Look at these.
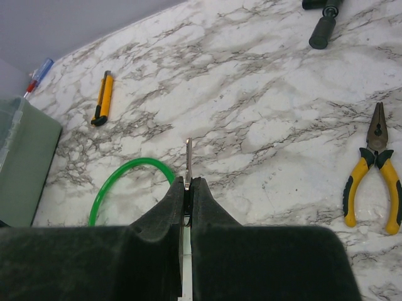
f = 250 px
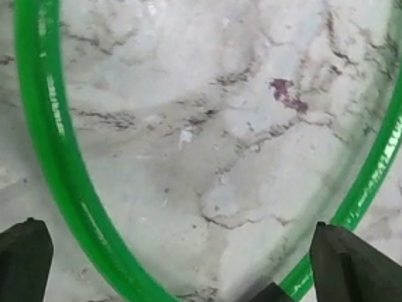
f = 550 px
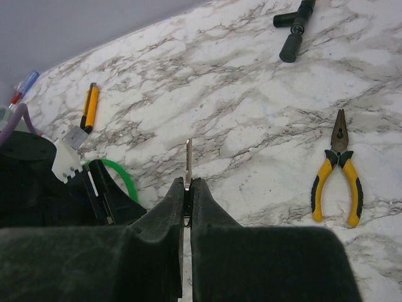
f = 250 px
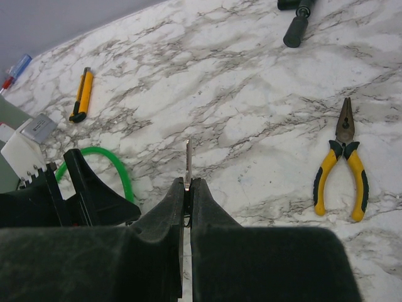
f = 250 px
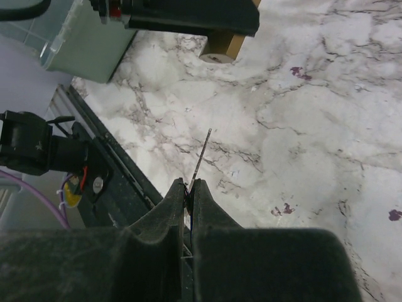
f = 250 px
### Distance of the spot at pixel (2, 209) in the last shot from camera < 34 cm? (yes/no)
No

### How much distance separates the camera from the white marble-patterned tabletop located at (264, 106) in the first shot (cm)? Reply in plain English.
The z-distance from the camera to the white marble-patterned tabletop located at (264, 106) in the first shot is 39.1 cm.

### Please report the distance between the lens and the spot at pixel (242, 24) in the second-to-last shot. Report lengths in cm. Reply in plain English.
The spot at pixel (242, 24) in the second-to-last shot appears at a camera distance of 46.2 cm.

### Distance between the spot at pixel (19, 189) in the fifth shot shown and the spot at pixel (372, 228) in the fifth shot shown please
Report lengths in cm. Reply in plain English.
The segment joining the spot at pixel (19, 189) in the fifth shot shown and the spot at pixel (372, 228) in the fifth shot shown has a length of 80.6 cm.

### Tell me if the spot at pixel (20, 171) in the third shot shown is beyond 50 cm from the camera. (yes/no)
No

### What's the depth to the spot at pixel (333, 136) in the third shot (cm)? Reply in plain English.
The z-distance from the camera to the spot at pixel (333, 136) in the third shot is 34.2 cm.

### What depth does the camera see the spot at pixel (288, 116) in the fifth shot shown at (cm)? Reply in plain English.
The spot at pixel (288, 116) in the fifth shot shown sits 24.1 cm from the camera.

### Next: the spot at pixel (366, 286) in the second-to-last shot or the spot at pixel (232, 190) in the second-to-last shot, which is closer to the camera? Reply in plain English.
Of the spot at pixel (366, 286) in the second-to-last shot and the spot at pixel (232, 190) in the second-to-last shot, the lower depth value goes to the spot at pixel (366, 286) in the second-to-last shot.

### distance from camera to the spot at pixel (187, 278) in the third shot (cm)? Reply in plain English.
The camera sees the spot at pixel (187, 278) in the third shot at a depth of 8.2 cm.

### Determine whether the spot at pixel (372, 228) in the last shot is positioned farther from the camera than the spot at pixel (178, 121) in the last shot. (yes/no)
No

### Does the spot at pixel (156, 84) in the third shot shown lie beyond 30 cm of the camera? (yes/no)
Yes

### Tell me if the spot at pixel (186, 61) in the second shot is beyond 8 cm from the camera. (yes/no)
Yes

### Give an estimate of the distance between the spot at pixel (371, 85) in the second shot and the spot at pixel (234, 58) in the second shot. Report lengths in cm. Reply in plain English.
distance from the spot at pixel (371, 85) in the second shot to the spot at pixel (234, 58) in the second shot is roughly 8.1 cm

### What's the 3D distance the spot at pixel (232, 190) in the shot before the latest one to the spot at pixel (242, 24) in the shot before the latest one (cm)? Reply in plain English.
The distance of the spot at pixel (232, 190) in the shot before the latest one from the spot at pixel (242, 24) in the shot before the latest one is about 31.7 cm.

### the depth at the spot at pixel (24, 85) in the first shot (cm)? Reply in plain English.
In camera coordinates, the spot at pixel (24, 85) in the first shot has a depth of 82.6 cm.

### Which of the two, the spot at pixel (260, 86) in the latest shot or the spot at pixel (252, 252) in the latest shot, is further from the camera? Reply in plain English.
Of the two, the spot at pixel (260, 86) in the latest shot and the spot at pixel (252, 252) in the latest shot, the farther is the spot at pixel (260, 86) in the latest shot.

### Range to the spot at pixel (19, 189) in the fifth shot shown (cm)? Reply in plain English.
The spot at pixel (19, 189) in the fifth shot shown lies at roughly 67.5 cm from the camera.

